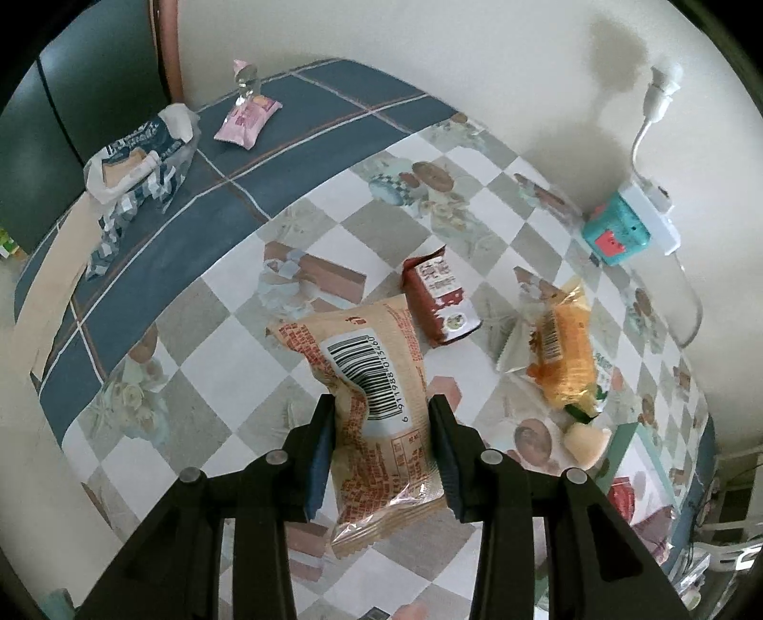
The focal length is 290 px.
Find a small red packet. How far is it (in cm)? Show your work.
Location: (438, 302)
Edge pixels: (417, 257), (458, 339)
Span in the image = √((458 - 417)² + (339 - 257)²) = 92 px
Physical span ≈ 7.2 cm
Distance = focal length × physical span / span in the image = 290 × 7.2 / 92 = 22.7 cm
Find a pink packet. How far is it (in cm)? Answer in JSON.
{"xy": [242, 126], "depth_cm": 24.3}
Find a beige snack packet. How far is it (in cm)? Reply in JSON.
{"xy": [361, 352], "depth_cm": 10.0}
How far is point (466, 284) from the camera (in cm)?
26.2
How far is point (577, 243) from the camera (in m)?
0.329
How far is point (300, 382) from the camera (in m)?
0.206
